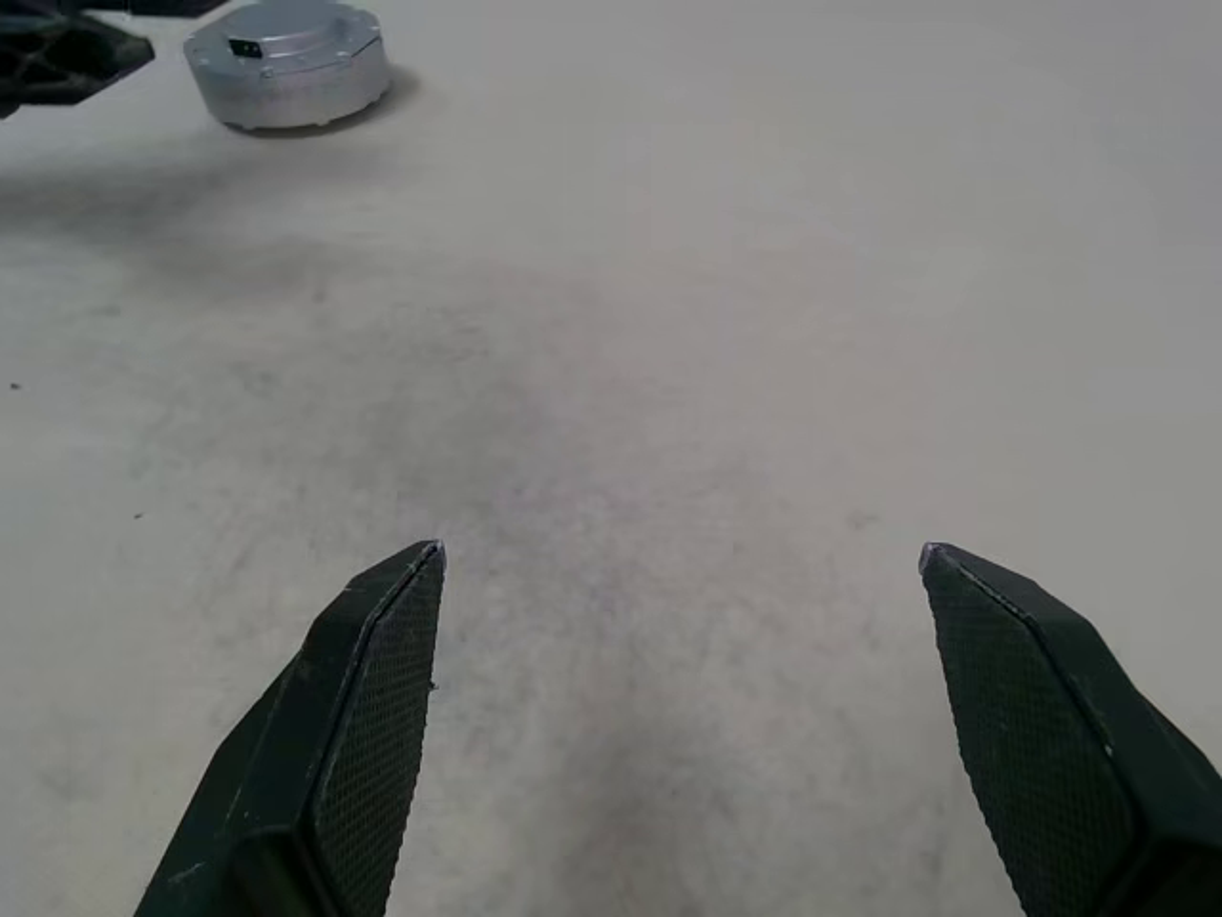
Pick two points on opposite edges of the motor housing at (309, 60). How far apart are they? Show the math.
Physical size ≈ 8.6 cm
Edges: (192, 74), (383, 52)
Size in pixels = √((383 - 192)² + (74 - 52)²) = 192 px
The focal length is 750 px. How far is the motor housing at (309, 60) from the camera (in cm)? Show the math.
Distance from the camera = focal length × physical size / size in pixels = 750 × 8.6 / 192 = 33.6 cm
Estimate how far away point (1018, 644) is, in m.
0.079
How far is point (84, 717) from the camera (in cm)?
15.7
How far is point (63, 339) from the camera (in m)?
0.255
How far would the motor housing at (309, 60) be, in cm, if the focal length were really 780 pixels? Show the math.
Distance from the camera = focal length × physical size / size in pixels = 780 × 8.6 / 192 = 34.9 cm
